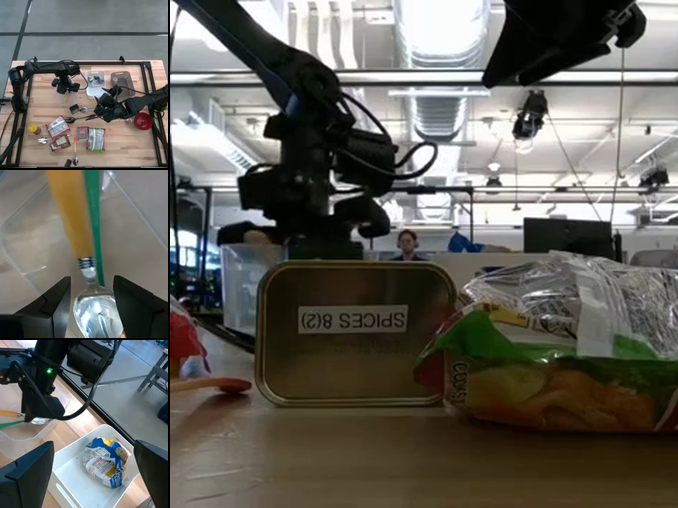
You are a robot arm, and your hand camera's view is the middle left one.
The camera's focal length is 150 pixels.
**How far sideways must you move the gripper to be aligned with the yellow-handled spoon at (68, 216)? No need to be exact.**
left 2 centimetres

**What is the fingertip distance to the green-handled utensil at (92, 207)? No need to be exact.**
6 centimetres

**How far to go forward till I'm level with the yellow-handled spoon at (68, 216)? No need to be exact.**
3 centimetres

